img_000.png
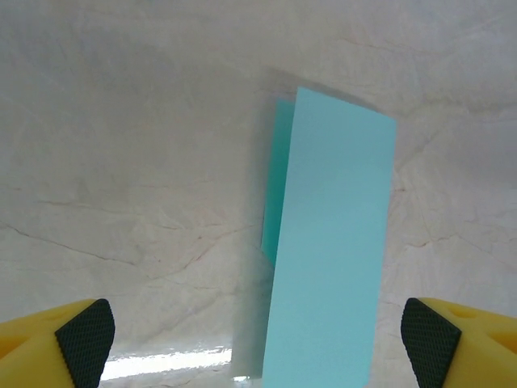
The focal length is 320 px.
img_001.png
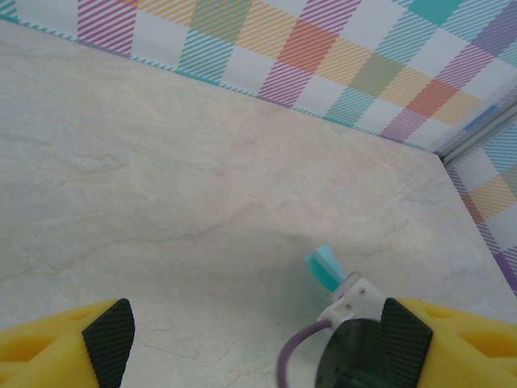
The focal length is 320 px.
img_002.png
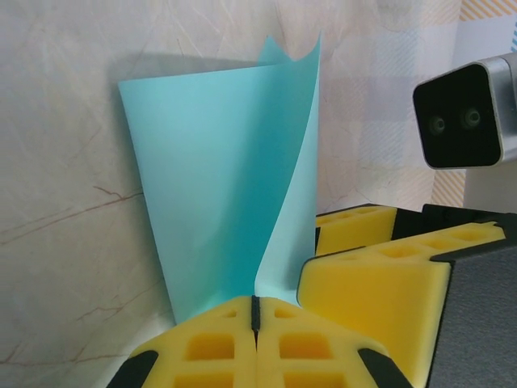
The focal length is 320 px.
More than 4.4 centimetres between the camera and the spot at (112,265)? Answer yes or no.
Yes
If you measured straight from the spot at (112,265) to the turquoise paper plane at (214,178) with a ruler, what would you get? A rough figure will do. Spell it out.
Four centimetres
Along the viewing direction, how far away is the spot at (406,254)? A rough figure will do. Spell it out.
Nine centimetres
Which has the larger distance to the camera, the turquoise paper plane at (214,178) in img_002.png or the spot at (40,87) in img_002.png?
The turquoise paper plane at (214,178) in img_002.png
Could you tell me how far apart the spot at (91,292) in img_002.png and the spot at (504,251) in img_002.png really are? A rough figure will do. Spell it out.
Ten centimetres
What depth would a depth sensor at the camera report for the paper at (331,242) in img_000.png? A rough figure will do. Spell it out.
Twenty-one centimetres
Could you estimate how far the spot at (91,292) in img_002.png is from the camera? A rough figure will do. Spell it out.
Eight centimetres
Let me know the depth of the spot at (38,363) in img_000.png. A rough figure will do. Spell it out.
Six centimetres
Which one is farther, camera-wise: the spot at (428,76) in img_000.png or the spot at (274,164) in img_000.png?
The spot at (428,76) in img_000.png
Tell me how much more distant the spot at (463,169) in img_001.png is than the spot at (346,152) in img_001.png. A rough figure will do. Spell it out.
Twenty centimetres
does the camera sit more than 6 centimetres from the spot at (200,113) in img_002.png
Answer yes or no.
Yes
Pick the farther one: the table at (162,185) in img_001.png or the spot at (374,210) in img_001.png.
The spot at (374,210) in img_001.png
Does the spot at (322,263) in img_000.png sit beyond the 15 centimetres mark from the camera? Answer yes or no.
Yes
